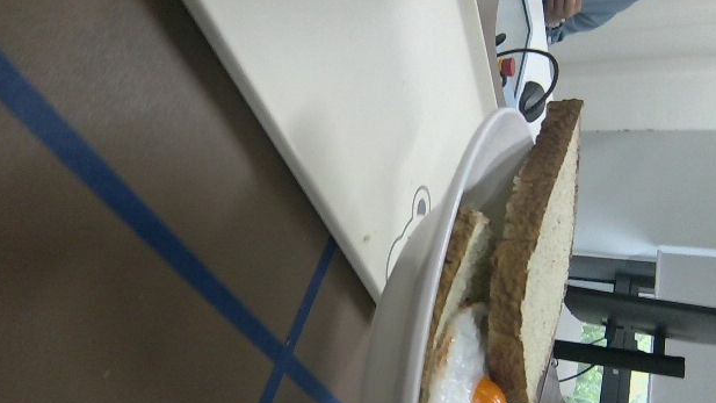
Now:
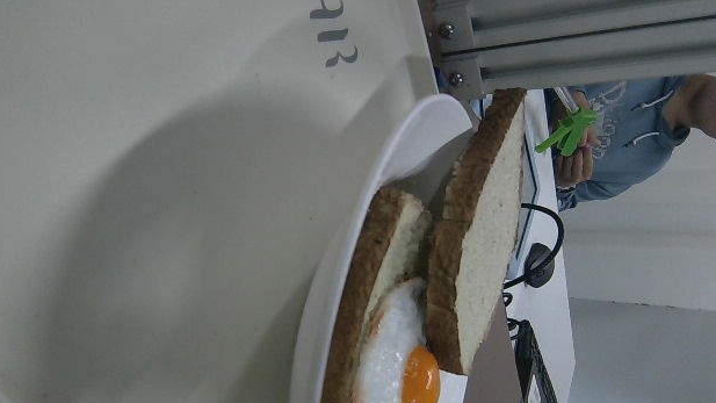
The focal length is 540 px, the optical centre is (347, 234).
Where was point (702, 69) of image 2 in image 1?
out of view
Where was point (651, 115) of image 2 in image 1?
out of view
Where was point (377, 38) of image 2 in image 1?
out of view
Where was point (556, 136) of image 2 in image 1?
out of view
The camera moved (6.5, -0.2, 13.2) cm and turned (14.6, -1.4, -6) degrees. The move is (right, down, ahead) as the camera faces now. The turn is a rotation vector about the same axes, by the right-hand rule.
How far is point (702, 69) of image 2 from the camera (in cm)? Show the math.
Match in image 1: out of view, so can't triangulate
Depth ≈ 29.0 cm
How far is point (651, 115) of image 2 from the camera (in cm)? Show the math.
Match in image 1: out of view, so can't triangulate
Depth ≈ 129.9 cm
